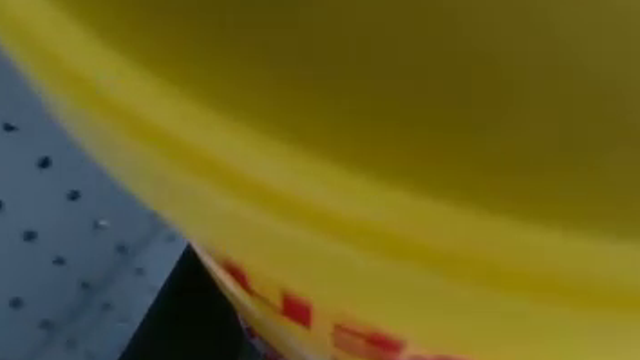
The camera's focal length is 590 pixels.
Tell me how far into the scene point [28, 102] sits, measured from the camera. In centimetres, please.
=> 23.2 centimetres.
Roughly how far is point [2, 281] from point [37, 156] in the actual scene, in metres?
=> 0.059 metres.
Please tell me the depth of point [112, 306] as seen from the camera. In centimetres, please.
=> 32.6 centimetres.
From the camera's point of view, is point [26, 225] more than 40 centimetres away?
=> Nope.
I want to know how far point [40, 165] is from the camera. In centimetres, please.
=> 25.2 centimetres.
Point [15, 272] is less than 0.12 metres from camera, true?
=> Nope.
